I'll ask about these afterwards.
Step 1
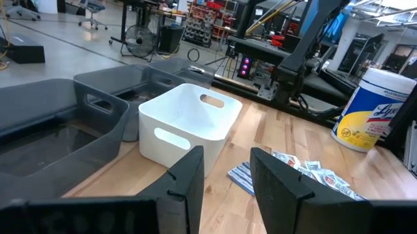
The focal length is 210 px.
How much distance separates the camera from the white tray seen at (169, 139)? I'd say 35.3 centimeters.
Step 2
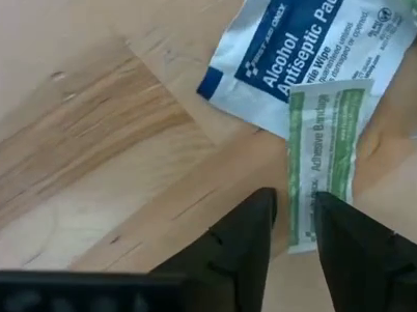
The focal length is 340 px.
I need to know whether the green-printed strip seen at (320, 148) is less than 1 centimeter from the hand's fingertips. Nope.
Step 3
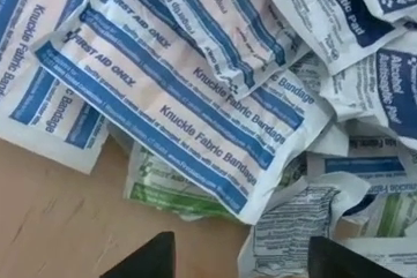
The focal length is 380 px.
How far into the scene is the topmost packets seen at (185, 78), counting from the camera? The depth is 12.0 centimeters.
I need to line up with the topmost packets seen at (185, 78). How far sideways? Estimate: 1.9 centimeters left.
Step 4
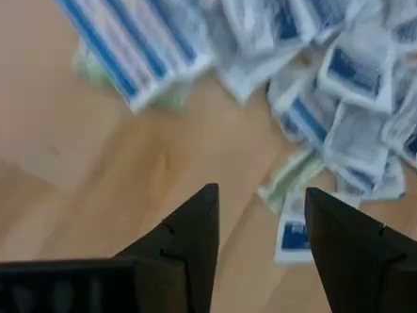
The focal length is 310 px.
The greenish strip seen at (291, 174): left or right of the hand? I'm going with right.
